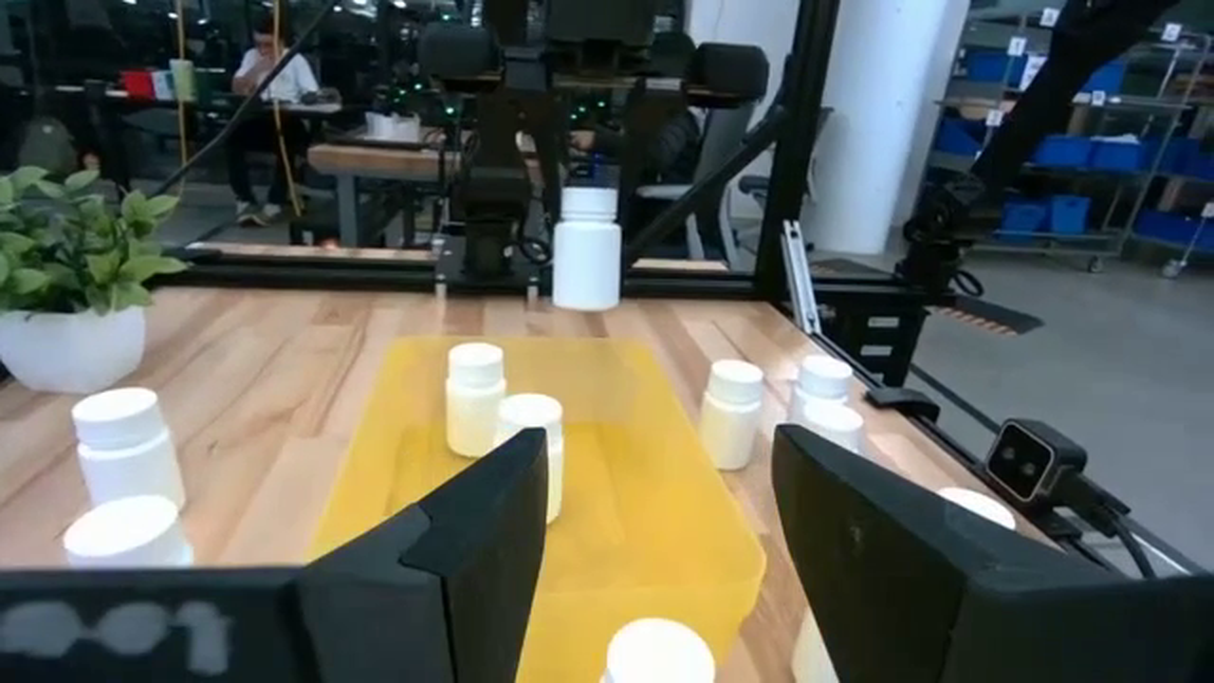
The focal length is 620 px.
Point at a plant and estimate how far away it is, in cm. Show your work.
Position in the image: (82, 257)
Opposite edges: (92, 171), (92, 310)
Size in the image = 310 - 171 = 139 px
Physical size: about 9.8 cm
Distance from the camera = focal length * physical size / size in the image = 620 * 9.8 / 139 = 43.7 cm
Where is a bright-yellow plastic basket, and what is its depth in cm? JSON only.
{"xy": [655, 551], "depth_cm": 35.1}
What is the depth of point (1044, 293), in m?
4.262
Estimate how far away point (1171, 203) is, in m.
4.426
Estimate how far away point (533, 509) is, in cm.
9.1
